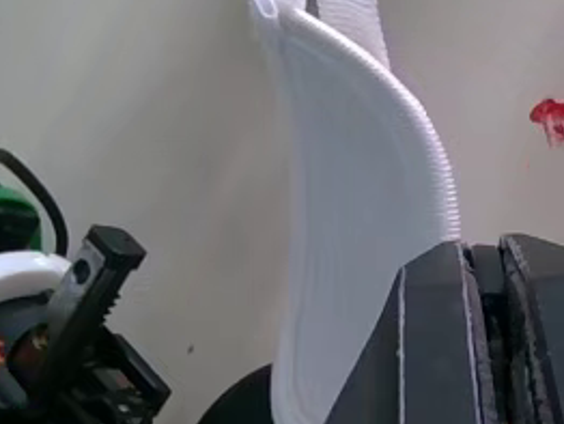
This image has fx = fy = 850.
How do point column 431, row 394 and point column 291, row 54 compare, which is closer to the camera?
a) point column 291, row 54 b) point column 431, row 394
b
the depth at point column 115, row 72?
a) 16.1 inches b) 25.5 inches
a
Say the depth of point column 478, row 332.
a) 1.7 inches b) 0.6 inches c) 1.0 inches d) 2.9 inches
d
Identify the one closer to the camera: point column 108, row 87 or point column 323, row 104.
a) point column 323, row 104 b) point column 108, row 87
a
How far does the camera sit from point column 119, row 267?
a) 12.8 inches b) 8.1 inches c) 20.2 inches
b
